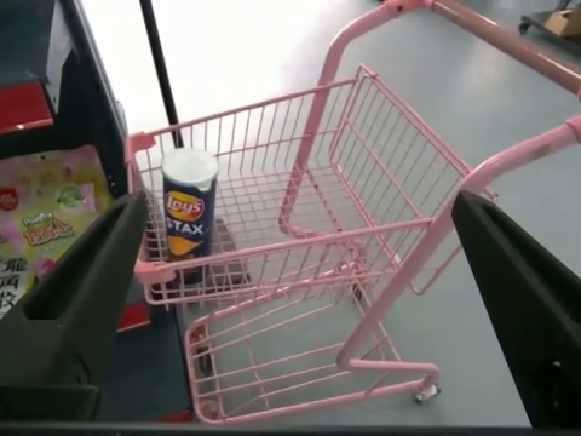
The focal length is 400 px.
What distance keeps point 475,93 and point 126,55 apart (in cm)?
208.3

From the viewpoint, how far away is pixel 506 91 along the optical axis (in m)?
2.455

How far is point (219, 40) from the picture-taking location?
8.556 ft

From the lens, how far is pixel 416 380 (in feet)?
3.587

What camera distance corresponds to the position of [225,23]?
2754 mm

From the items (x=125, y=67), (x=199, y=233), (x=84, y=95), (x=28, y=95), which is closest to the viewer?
(x=28, y=95)

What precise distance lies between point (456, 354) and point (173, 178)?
109.3 cm

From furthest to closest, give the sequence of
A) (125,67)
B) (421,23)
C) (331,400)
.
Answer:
(421,23)
(125,67)
(331,400)

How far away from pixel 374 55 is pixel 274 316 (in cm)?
212.1

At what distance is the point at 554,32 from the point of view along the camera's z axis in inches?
103.80

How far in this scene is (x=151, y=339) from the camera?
3.389ft

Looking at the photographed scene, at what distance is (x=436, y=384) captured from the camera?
3.648 ft

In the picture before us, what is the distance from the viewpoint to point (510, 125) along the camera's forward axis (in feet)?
7.335

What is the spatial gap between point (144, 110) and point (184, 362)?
141.8 cm

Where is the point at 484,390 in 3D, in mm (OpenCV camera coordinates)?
(546, 488, 1151)

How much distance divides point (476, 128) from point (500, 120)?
178 mm

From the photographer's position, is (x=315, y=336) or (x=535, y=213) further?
(x=535, y=213)

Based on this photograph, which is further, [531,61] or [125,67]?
[125,67]

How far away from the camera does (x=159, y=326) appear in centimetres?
104.9

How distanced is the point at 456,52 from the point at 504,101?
62.3cm

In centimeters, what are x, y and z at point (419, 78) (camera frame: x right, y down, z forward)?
(80.0, -87.4, 252.7)

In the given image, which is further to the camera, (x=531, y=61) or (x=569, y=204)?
(x=569, y=204)

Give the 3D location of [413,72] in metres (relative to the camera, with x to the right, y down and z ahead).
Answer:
(0.779, -0.932, 2.582)
